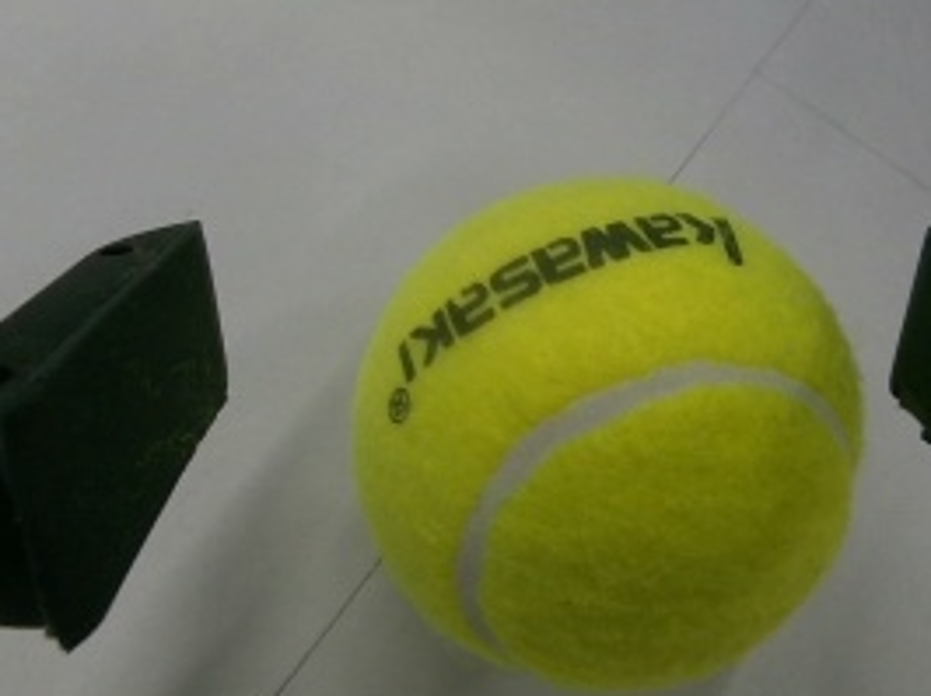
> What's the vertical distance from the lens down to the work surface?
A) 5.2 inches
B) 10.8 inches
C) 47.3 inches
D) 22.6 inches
A) 5.2 inches
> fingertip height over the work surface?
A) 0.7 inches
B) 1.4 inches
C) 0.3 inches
B) 1.4 inches
